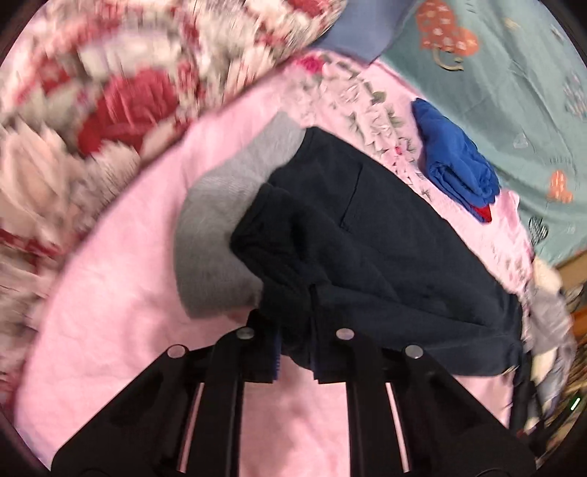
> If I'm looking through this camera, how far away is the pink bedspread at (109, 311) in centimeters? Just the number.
10.7
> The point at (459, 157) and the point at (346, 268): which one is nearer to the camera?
point at (346, 268)
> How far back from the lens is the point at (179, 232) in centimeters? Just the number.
12.6
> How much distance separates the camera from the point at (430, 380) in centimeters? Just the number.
5.4
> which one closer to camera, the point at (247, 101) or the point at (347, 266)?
point at (347, 266)
